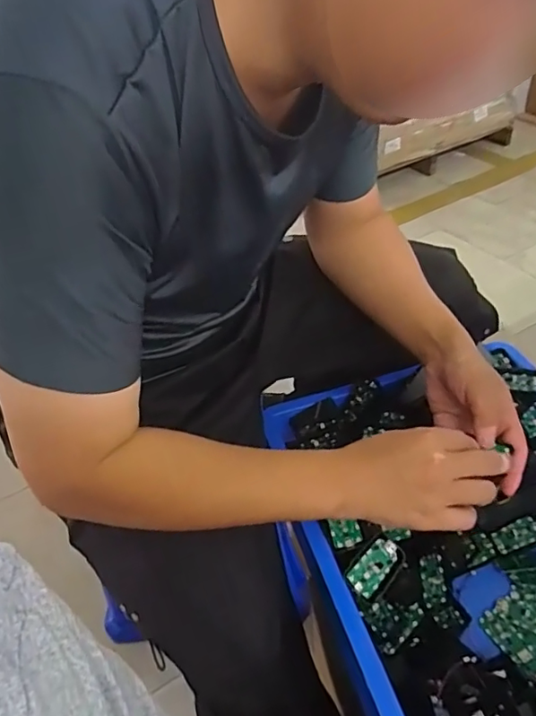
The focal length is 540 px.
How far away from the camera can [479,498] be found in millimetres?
464

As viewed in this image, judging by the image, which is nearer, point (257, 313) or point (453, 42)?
point (453, 42)

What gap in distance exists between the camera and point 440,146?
2488 millimetres

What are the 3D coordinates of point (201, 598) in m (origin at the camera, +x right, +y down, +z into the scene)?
(-0.073, 0.262, 0.591)

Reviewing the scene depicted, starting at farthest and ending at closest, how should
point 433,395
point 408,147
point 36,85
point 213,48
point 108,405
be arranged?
point 408,147, point 433,395, point 108,405, point 213,48, point 36,85

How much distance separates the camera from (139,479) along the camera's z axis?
422 mm

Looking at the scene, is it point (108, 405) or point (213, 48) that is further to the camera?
point (108, 405)

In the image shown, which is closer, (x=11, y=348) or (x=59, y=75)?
(x=59, y=75)

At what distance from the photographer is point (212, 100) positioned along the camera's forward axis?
369mm

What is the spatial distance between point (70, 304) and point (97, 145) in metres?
0.10

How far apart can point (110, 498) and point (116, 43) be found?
0.31 m

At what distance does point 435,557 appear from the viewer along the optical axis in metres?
0.64

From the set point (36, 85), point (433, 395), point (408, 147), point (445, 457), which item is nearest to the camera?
point (36, 85)

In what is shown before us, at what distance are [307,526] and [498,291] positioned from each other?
1.45m

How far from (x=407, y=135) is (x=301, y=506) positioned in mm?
2260

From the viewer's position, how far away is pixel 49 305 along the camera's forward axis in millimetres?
359

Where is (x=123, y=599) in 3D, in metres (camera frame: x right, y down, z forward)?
(-0.156, 0.261, 0.584)

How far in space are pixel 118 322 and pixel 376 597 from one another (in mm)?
405

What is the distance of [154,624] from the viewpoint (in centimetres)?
58.4

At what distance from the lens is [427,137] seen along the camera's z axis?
2.42 m

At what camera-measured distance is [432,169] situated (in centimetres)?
255.1

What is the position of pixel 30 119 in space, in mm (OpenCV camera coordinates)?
(-137, -137, 310)

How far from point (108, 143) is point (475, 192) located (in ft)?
8.01
